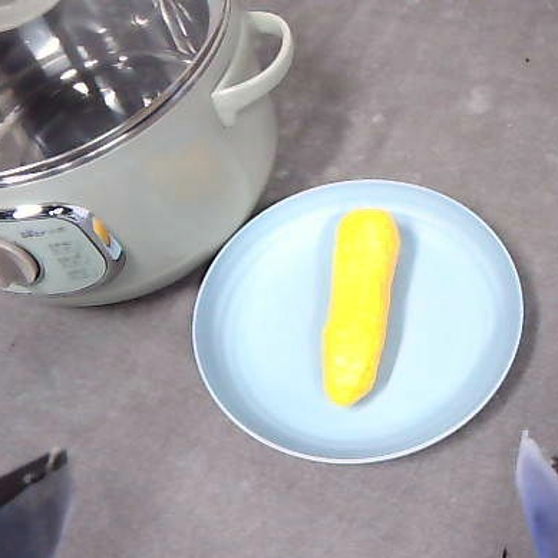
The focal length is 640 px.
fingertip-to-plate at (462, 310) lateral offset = right: 10.0 centimetres
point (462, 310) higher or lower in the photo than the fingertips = higher
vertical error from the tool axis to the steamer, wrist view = up: 3.1 centimetres
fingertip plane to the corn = 24.2 centimetres
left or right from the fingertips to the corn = right
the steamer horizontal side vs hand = left
